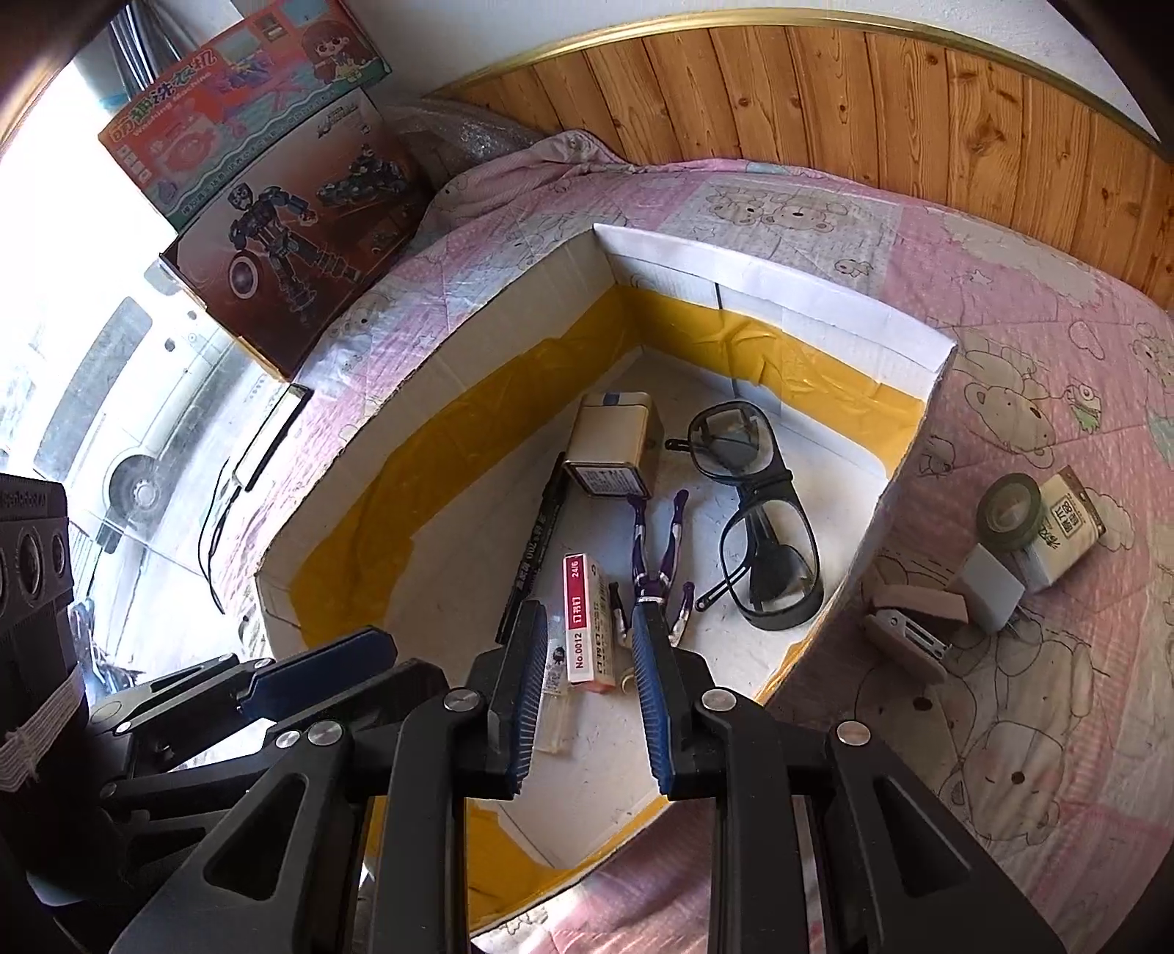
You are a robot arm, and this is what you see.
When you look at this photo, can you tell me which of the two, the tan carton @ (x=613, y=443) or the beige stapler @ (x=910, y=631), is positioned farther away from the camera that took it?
the tan carton

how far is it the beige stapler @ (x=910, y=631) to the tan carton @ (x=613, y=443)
19.4 cm

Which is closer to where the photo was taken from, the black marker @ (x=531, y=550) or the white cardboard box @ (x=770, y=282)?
the white cardboard box

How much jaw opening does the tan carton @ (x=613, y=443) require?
5.1 cm

